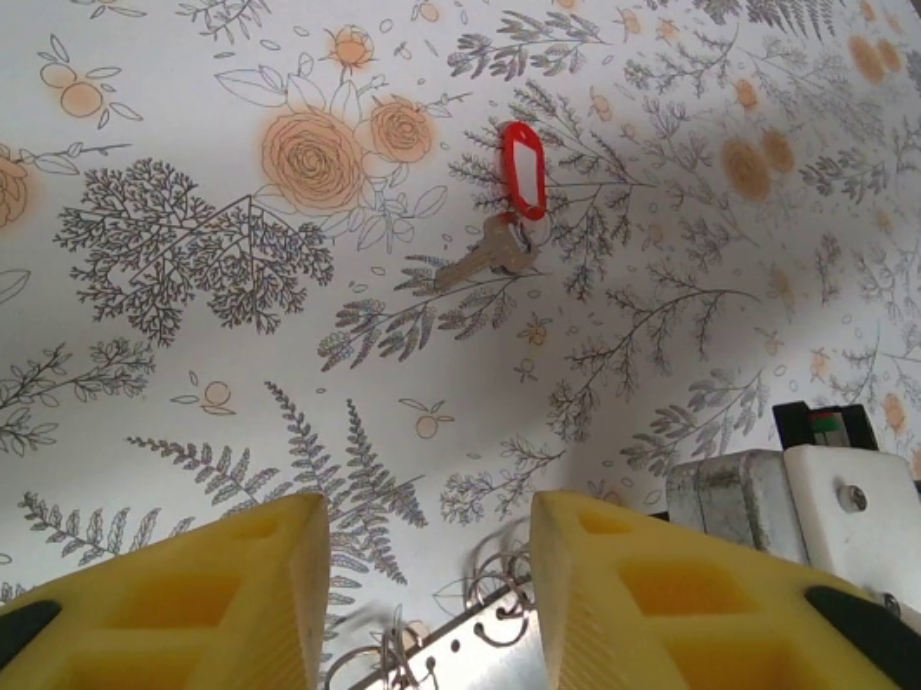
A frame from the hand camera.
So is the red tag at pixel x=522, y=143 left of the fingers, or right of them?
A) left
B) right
B)
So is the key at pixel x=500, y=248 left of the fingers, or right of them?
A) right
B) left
A)
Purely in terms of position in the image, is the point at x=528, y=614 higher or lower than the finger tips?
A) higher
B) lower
B)
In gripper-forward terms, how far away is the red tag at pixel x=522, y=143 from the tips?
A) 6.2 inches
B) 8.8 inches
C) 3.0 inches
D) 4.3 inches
B)
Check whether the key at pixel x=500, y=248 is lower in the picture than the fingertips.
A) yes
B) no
B)
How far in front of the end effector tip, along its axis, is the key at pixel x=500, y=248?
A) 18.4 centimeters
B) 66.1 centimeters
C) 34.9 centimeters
A)
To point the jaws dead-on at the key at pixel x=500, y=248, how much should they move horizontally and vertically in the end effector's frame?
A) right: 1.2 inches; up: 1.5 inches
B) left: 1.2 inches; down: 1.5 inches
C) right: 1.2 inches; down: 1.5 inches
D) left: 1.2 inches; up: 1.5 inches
C)
